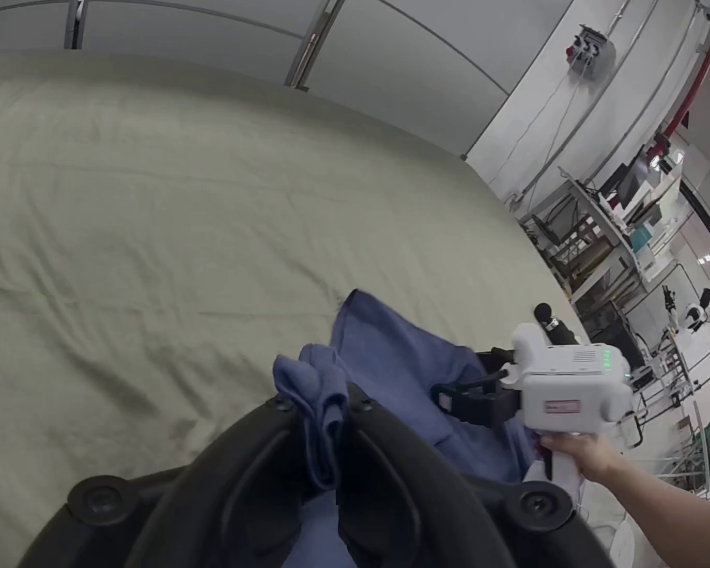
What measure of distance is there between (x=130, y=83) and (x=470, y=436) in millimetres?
850

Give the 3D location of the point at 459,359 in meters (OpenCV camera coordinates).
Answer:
(0.139, 0.101, 0.369)

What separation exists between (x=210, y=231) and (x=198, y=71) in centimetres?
60.2

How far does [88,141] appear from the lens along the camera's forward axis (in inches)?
10.39

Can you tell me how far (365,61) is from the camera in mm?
1065

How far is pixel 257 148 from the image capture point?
1.473 ft

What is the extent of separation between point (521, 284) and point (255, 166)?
0.66 meters

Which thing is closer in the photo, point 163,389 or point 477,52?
point 163,389

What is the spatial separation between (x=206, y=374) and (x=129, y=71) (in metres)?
0.71

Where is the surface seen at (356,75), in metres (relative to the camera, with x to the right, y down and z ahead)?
(0.028, -0.943, 1.114)

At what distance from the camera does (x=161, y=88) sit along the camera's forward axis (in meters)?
0.43

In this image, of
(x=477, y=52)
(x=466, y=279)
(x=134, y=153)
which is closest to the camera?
(x=134, y=153)

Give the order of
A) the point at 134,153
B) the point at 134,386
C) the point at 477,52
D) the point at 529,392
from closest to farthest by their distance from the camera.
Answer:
the point at 134,386 → the point at 529,392 → the point at 134,153 → the point at 477,52

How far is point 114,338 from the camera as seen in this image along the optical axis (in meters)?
0.19

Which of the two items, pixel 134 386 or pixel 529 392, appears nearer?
pixel 134 386

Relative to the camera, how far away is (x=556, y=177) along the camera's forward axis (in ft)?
6.02

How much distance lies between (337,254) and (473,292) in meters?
0.28

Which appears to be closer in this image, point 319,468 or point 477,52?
point 319,468

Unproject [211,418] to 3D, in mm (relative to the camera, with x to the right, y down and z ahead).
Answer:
(-113, 112, 203)

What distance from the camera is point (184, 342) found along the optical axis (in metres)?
0.23

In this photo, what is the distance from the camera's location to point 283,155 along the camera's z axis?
1.552ft

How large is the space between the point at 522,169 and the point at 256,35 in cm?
205.3

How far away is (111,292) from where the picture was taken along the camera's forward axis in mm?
205
